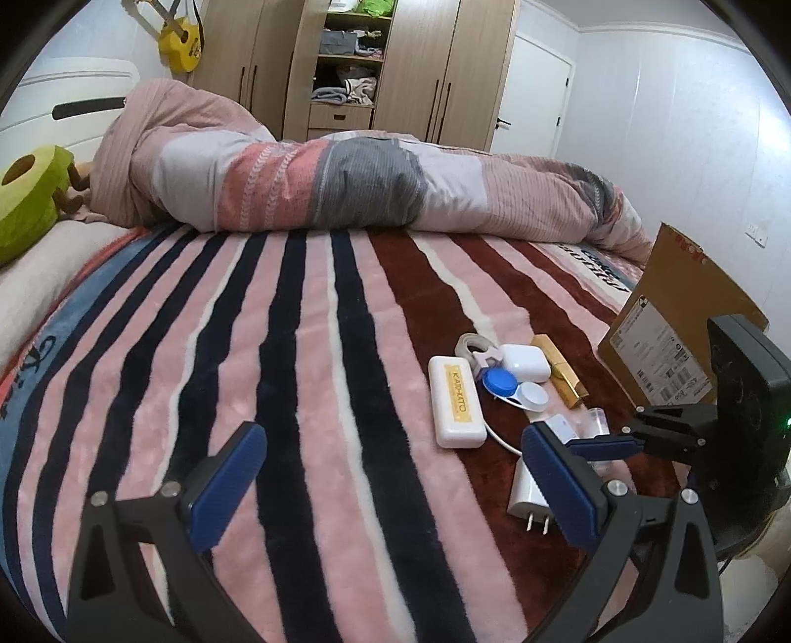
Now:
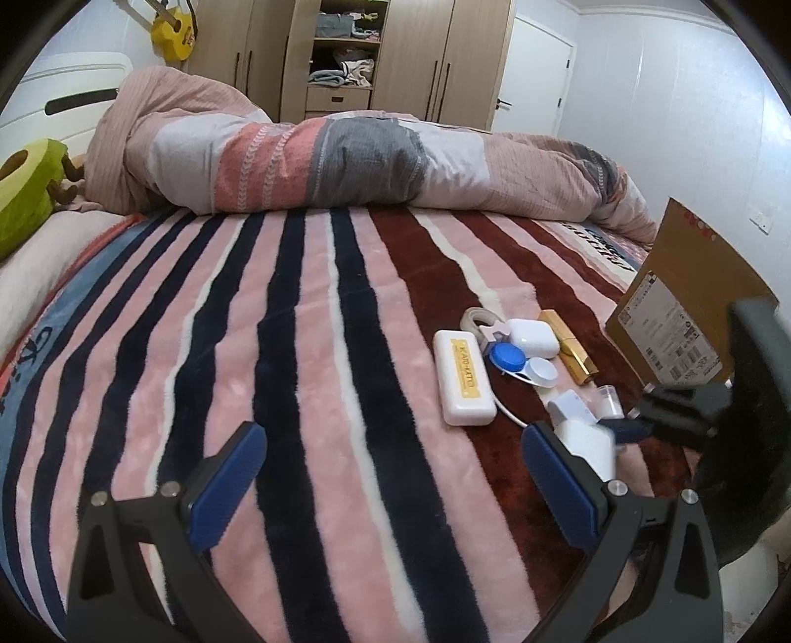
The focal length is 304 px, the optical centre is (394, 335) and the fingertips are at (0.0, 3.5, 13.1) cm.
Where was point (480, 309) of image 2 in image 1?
[474, 335]
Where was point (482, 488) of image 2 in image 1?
[472, 507]
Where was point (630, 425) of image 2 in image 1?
[623, 438]
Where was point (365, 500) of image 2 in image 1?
[360, 514]
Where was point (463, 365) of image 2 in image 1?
[456, 390]
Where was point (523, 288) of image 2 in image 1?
[517, 313]
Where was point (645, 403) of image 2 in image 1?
[636, 421]
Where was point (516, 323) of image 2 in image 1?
[509, 349]
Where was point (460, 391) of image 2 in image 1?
[452, 415]
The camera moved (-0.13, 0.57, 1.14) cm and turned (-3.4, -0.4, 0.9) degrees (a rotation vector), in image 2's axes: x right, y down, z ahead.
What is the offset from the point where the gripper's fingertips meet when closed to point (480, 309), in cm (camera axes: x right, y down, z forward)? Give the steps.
Match in image 1: (474, 335)
Lens distortion: small
Corrected for the turn = (474, 335) rotated by (3.4, 0.4, -0.9) degrees = (476, 316)
Disparity in y = 316 - 309 = 7 px, too small to triangulate
Depth by eye ~ 27.7 cm
Right of the camera ~ 8.0 cm
Down from the camera ~ -2.4 cm
From the fingertips = (right, down, depth) - fingertips = (8.0, -2.4, 27.7) - (0.0, 3.5, 13.1) = (8.0, -5.9, 14.6) cm
If I closed now, would that point be between the fingertips? no
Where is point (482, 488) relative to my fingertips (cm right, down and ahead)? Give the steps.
Match in image 1: (472, 507)
Lens distortion: too large to triangulate
Depth by eye ~ 16.3 cm
Right of the camera ~ 5.4 cm
Down from the camera ~ 9.3 cm
From the fingertips = (right, down, depth) - fingertips = (5.4, 9.3, 16.3) - (0.0, 3.5, 13.1) = (5.4, 5.8, 3.2) cm
If I closed now, would that point be between the fingertips? no
